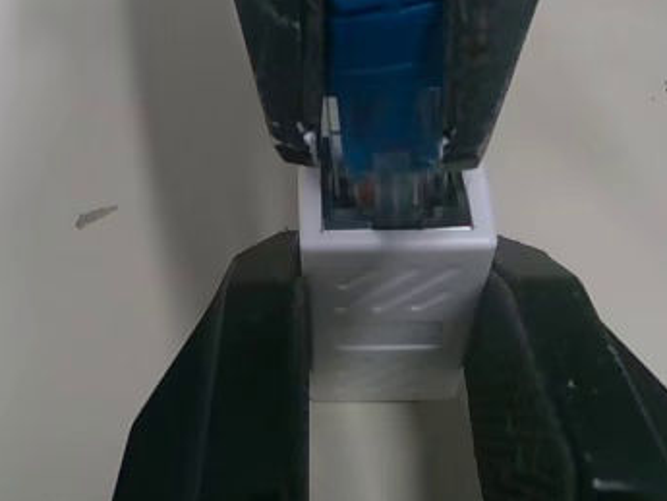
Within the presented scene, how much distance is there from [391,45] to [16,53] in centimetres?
11.4

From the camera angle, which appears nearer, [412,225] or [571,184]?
[412,225]

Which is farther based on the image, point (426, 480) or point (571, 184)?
point (571, 184)

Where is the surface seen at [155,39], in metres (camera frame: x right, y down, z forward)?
(-0.037, -0.044, 0.156)

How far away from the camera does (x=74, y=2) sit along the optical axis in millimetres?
163

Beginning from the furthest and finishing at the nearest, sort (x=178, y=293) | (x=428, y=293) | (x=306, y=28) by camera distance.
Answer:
(x=178, y=293)
(x=428, y=293)
(x=306, y=28)

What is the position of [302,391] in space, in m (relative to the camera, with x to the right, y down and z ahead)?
(-0.003, 0.012, 0.068)

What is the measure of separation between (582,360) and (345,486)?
0.043 meters

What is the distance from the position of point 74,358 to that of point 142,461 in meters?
0.054

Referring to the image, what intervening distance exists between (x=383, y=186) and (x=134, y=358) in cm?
5.4

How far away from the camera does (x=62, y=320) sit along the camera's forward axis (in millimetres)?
118

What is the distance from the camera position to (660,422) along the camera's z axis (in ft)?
0.216

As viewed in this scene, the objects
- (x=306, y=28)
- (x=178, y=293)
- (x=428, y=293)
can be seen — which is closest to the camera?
(x=306, y=28)

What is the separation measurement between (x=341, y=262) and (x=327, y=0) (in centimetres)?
2.8

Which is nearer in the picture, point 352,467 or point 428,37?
point 428,37

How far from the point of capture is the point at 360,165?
7.5 centimetres

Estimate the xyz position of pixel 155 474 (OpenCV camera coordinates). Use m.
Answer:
(-0.015, 0.018, 0.064)

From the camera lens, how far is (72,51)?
15.4 cm

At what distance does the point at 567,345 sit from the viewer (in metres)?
0.071

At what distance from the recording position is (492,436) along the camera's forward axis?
0.082 metres

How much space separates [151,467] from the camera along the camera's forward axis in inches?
2.53

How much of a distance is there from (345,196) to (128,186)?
0.063 metres

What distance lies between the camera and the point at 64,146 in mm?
139
